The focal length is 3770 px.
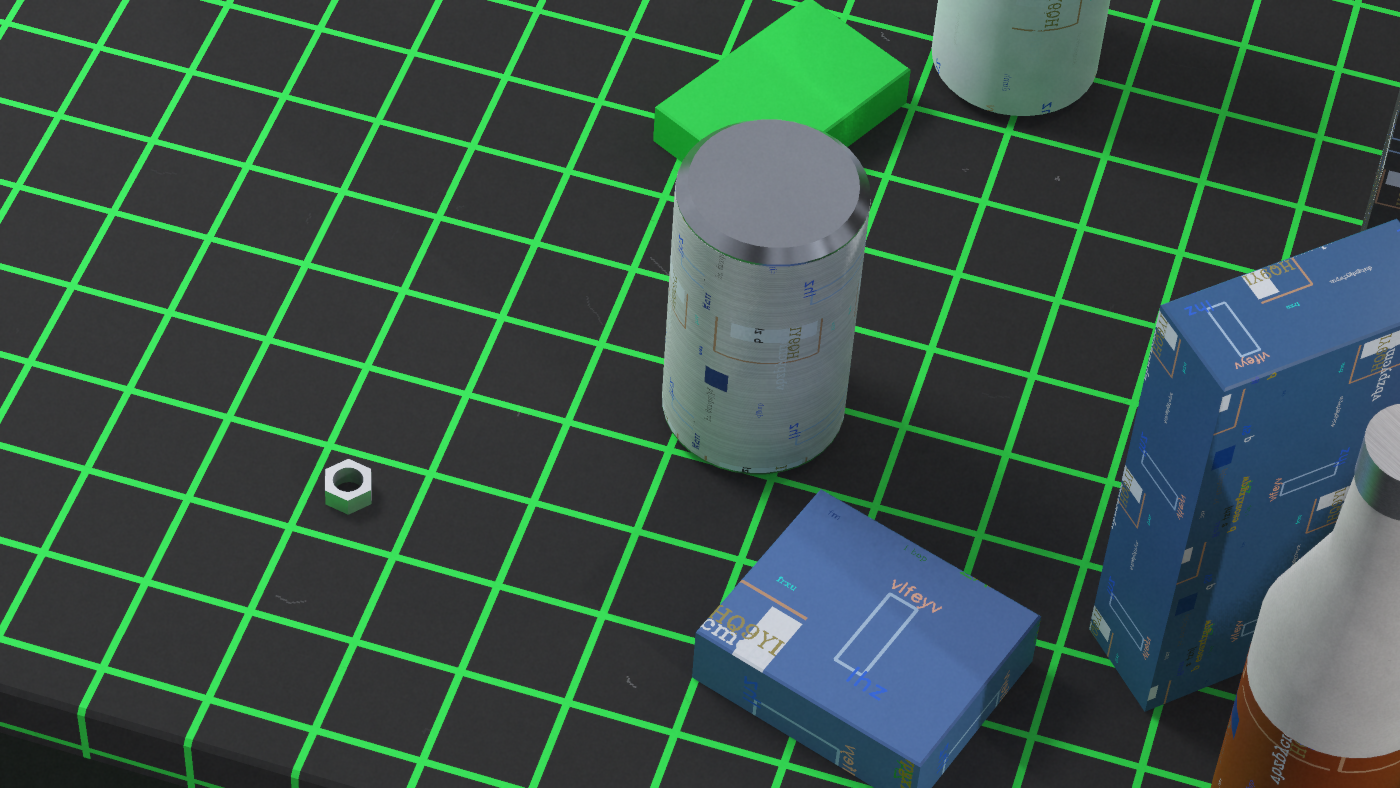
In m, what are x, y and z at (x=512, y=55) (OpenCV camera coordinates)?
(-0.073, -0.132, 1.467)

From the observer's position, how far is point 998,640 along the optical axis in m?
1.269

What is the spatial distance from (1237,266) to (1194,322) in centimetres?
25.6

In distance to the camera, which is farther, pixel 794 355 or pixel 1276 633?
pixel 794 355

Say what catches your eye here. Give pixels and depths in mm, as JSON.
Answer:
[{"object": "box", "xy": [1243, 454], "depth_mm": 1185}]

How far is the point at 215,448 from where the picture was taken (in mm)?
1339

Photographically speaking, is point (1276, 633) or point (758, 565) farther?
point (758, 565)

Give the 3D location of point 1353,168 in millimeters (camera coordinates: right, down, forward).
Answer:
(251, -87, 1450)

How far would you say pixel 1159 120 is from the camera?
1461 millimetres

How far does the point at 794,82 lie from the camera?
1.437m

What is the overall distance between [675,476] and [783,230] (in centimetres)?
12.6

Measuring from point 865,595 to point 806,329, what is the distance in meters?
0.092

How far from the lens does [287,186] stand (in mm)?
1419

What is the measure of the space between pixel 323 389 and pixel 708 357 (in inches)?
5.98

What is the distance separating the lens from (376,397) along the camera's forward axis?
4.453ft

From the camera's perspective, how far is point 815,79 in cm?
143.8

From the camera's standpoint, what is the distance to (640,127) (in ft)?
4.744

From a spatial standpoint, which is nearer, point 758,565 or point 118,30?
point 758,565
